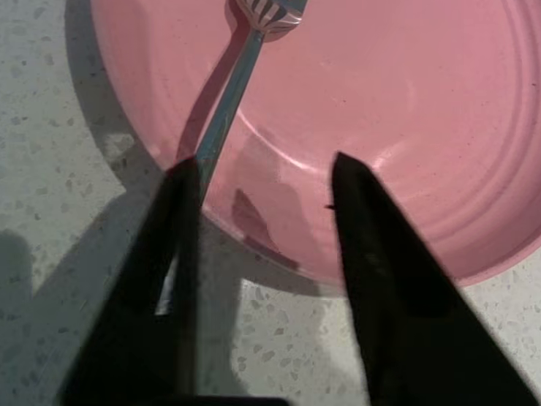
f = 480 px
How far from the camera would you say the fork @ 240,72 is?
6.1 inches from the camera.
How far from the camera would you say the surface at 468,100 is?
7.7 inches from the camera.
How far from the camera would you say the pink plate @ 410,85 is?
7.4 inches from the camera.
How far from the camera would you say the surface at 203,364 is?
6.0 inches from the camera.
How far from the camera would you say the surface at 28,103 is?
5.7 inches from the camera.
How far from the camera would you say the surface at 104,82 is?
6.1 inches from the camera.
